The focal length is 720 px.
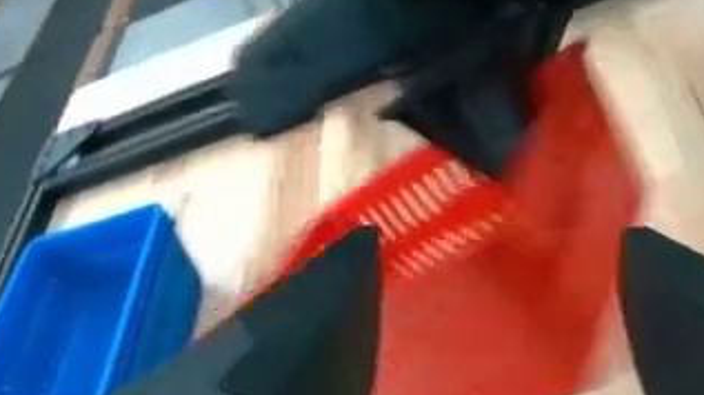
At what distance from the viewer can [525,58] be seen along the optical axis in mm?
224

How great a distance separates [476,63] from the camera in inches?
8.60

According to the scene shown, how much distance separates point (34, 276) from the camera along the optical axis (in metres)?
0.529

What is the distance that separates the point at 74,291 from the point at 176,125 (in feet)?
0.575

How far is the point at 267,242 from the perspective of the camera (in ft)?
1.717

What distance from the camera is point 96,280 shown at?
0.551m

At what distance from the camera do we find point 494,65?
22.0cm

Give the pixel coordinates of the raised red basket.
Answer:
(485, 258)

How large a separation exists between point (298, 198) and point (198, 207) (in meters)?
0.097

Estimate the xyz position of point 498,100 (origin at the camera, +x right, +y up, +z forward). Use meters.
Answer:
(0.046, 0.030, 0.221)

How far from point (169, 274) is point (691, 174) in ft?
1.073

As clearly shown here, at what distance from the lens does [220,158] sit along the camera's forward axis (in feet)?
2.022

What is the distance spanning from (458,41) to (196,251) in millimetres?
379

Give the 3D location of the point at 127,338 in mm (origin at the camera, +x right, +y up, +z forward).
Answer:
(-124, -78, 431)

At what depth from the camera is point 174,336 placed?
1.557 ft
